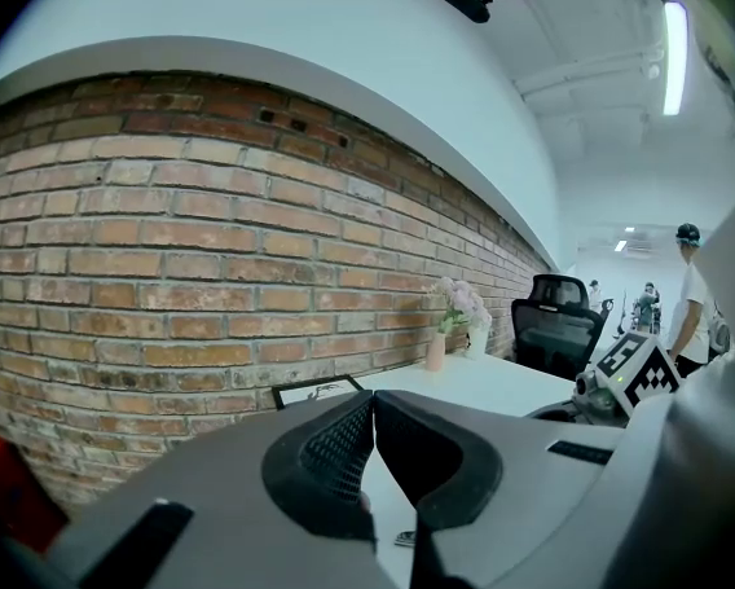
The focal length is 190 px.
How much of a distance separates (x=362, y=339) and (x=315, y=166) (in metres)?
0.447

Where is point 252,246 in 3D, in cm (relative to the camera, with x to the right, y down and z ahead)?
(-22.7, -9.5, 35.0)

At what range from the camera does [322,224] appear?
1.386 feet

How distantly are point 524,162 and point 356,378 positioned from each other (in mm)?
1293

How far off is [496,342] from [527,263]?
77.1cm

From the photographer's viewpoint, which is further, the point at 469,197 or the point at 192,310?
the point at 469,197

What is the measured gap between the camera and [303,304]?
1.376 feet

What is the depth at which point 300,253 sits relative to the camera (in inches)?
15.88

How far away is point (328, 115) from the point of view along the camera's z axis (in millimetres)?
385

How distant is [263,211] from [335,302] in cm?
25.5

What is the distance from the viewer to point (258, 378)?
37.5 centimetres

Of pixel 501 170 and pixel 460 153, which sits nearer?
pixel 460 153

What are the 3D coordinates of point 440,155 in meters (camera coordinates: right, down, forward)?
(0.219, -0.418, 0.495)

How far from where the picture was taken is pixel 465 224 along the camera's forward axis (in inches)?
28.72

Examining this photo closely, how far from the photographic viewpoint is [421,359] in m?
0.661

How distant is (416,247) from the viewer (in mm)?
586

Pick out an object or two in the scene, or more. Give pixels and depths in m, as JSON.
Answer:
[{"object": "table", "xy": [500, 381], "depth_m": 0.510}]

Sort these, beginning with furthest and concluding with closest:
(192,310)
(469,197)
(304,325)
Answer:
(469,197)
(304,325)
(192,310)
